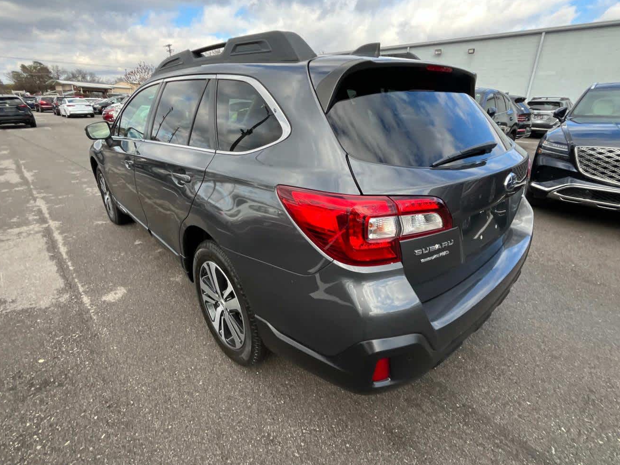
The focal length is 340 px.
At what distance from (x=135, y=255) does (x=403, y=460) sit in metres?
3.16

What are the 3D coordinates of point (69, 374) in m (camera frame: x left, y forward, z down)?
(1.47, 2.13, 0.86)

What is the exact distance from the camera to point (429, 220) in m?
1.42

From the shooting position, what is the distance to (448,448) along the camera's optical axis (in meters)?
1.67

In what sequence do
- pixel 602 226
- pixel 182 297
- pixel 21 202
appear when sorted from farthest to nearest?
pixel 21 202 > pixel 602 226 > pixel 182 297

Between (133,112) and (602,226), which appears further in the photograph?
(602,226)

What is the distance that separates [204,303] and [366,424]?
1.26m

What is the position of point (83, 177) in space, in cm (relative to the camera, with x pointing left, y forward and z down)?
(479, 720, -117)

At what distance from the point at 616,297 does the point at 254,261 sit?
10.1 feet

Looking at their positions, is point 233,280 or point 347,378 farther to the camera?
point 233,280

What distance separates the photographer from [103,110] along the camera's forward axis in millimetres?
26590

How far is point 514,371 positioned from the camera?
2112mm

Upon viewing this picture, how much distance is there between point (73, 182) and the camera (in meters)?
6.85

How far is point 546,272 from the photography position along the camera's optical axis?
3215mm

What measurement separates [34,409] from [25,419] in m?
0.06

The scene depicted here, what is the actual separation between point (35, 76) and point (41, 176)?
3915 inches

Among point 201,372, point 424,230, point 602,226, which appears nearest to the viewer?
point 424,230

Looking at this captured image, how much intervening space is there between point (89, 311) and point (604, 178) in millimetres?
5236

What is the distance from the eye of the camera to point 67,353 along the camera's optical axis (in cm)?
230

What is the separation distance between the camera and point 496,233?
1.90 metres

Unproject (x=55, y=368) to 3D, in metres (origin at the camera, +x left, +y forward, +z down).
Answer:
(1.59, 2.17, 0.84)

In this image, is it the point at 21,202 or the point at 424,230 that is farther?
the point at 21,202

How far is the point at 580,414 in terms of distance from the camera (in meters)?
1.82
